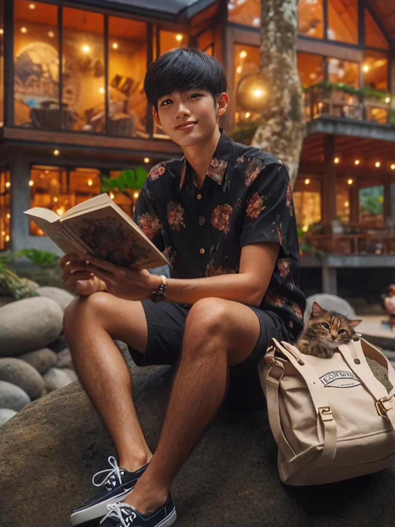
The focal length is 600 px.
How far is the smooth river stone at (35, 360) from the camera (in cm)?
594.1
